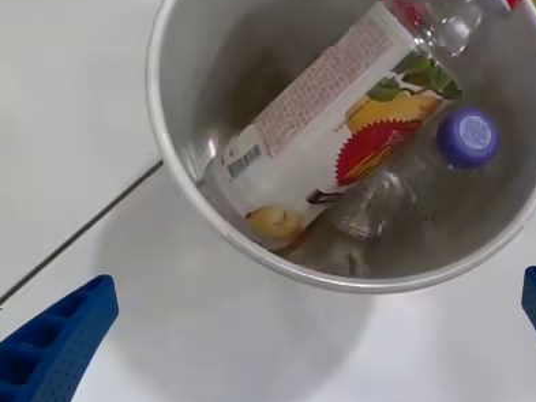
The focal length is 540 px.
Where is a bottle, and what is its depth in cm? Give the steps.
Pixel: (405, 59)
Endpoints: (338, 43), (419, 127)
Span in the image = sqrt((419 - 338)^2 + (127 - 43)^2) = 117 px
Real span: about 6.1 cm
Distance from the camera = focal length * real span / span in the image = 540 * 6.1 / 117 = 28.2 cm
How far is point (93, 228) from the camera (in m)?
0.43
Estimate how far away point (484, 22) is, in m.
0.28
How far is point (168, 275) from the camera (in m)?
0.43
